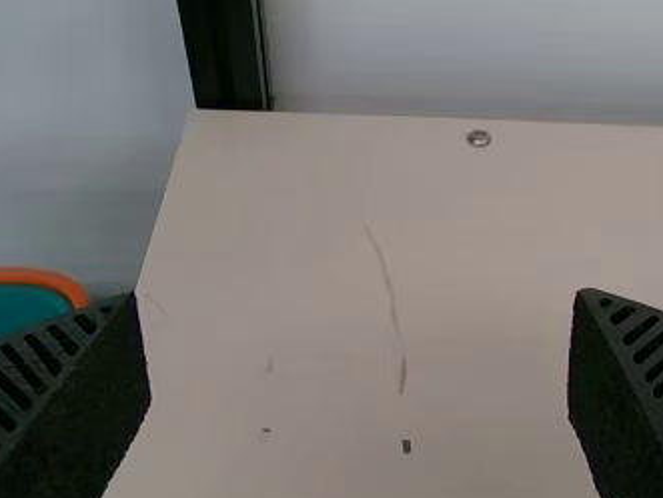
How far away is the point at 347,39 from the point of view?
1.589 feet

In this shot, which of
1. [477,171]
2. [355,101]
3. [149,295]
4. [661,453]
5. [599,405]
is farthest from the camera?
[355,101]

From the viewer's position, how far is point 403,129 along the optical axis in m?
0.461

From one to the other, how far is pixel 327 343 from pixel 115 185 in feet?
0.926

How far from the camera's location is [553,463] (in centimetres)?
30.9

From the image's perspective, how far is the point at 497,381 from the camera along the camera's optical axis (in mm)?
338

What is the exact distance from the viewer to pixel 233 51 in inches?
17.65

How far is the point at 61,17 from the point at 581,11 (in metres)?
0.307

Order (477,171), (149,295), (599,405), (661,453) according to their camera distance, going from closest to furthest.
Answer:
(661,453), (599,405), (149,295), (477,171)

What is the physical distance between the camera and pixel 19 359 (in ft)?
0.374

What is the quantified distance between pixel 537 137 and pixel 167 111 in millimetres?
239

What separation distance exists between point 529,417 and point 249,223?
0.569ft

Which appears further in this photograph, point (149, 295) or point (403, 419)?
point (149, 295)

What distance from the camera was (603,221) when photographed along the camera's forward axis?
1.331ft

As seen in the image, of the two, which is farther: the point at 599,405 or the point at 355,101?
the point at 355,101

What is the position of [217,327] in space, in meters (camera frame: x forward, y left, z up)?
(0.362, 0.051, -0.036)

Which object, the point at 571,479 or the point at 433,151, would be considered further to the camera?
the point at 433,151

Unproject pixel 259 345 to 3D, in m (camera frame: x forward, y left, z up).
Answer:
(0.355, 0.032, -0.044)

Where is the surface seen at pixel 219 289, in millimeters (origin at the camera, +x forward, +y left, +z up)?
(378, 52, -20)

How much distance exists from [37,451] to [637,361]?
0.269 ft

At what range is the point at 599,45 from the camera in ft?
1.558

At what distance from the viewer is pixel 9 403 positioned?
0.104 metres

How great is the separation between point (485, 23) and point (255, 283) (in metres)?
0.219
